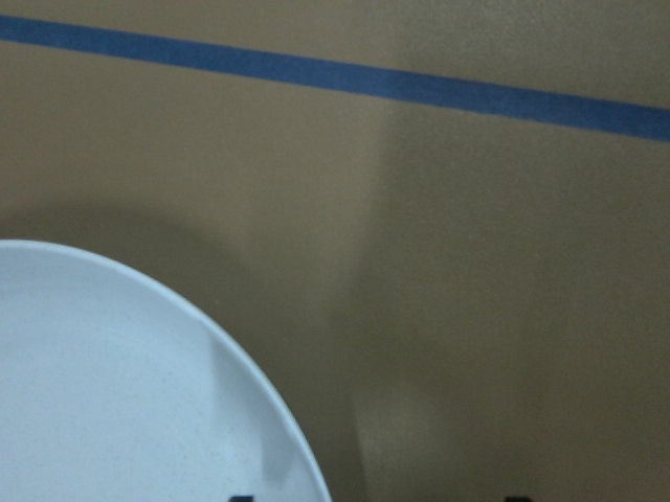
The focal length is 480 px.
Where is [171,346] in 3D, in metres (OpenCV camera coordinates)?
(-0.057, 0.034, 0.168)

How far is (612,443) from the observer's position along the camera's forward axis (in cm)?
15.3

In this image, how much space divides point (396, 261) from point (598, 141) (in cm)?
7.5

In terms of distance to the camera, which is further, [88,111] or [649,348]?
[88,111]

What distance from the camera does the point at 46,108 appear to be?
0.19 m

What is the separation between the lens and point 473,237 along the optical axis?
0.16m

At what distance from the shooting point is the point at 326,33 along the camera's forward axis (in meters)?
0.17

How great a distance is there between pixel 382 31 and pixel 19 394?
0.19 meters

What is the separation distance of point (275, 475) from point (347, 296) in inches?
2.50

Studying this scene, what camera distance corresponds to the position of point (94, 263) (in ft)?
0.51

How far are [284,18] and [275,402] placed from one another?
0.428ft

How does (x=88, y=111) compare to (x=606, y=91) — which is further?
(x=88, y=111)

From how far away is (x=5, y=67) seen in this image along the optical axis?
0.19 metres

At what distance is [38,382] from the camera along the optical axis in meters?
0.18

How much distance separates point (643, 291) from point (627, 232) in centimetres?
1.9

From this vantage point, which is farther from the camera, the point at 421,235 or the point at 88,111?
the point at 88,111

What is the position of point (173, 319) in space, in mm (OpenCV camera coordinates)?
(-54, 23, 159)

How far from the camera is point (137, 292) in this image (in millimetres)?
158

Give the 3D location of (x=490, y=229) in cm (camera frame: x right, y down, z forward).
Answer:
(5.1, -0.7, 16.0)

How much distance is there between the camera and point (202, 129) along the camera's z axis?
0.18m

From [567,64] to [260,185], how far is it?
110mm
